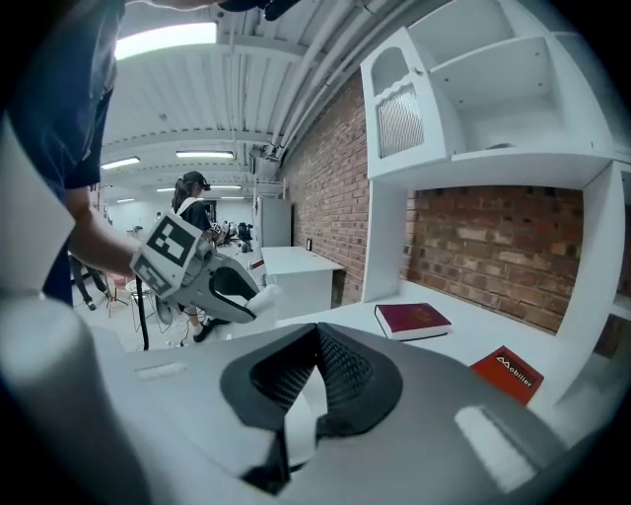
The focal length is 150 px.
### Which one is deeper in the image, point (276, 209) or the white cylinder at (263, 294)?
point (276, 209)

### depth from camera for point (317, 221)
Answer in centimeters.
166.2 centimeters

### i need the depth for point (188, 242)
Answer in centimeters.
15.7 centimeters

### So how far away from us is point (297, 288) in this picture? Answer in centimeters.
107.8 centimeters

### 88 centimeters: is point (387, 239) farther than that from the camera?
no

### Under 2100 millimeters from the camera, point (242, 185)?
no

